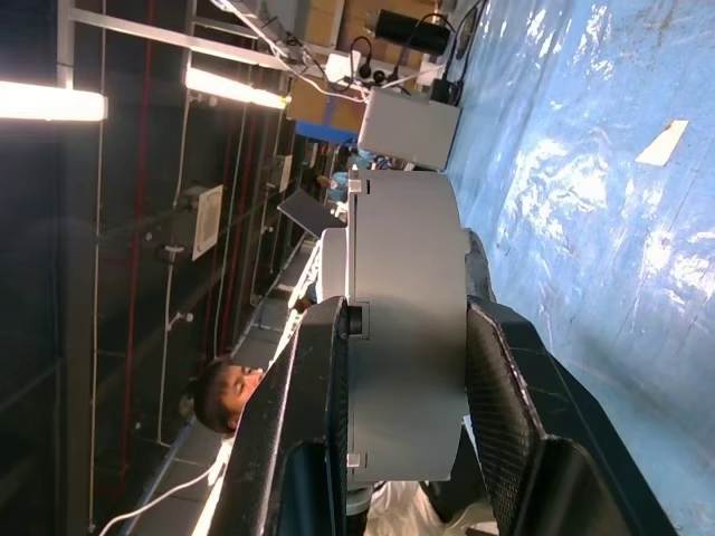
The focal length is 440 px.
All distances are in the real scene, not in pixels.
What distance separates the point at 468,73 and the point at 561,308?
751mm

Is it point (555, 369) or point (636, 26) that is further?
point (636, 26)

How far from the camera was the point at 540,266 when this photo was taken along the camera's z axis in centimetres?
28.0

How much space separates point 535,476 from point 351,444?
48 millimetres

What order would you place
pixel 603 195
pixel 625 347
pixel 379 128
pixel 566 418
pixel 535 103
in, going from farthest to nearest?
pixel 379 128, pixel 535 103, pixel 603 195, pixel 625 347, pixel 566 418

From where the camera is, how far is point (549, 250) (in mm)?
273

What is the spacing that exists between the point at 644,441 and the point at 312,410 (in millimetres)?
153

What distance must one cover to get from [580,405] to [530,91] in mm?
386

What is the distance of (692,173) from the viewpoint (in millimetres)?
169

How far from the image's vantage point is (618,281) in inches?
7.75

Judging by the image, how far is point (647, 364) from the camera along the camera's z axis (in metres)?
0.167

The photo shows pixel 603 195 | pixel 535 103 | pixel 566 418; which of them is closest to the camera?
pixel 566 418

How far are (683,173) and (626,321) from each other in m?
0.063

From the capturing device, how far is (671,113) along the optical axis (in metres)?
0.191

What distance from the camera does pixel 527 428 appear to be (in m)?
0.062

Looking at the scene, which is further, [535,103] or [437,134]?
[437,134]

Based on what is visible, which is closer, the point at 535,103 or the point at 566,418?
the point at 566,418

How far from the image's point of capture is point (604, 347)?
0.195 metres

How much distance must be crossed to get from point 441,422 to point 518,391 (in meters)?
0.036

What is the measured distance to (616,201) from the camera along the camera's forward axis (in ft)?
0.710

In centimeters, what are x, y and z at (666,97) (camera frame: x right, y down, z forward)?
(13.9, -7.7, 19.7)

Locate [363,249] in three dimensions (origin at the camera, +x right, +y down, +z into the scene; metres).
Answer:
(0.002, -0.004, 0.094)

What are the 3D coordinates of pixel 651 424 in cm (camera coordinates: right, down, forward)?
(10.7, 5.6, 15.8)
